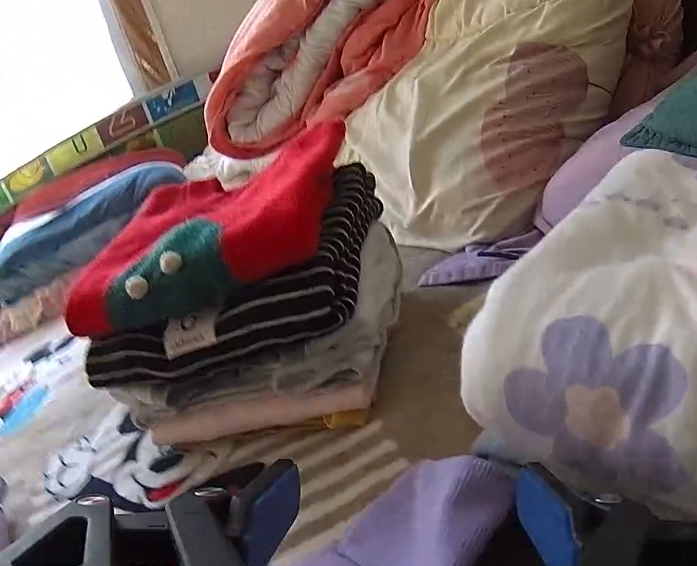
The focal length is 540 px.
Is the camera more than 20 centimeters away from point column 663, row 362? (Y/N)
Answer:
N
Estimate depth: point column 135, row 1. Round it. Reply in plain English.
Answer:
In this image, the depth of point column 135, row 1 is roughly 148 centimeters.
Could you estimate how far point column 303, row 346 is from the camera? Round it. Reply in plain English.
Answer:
Point column 303, row 346 is at a depth of 29 centimeters.
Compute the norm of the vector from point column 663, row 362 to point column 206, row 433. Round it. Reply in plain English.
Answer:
Measured point to point, point column 663, row 362 and point column 206, row 433 are 28 centimeters apart.
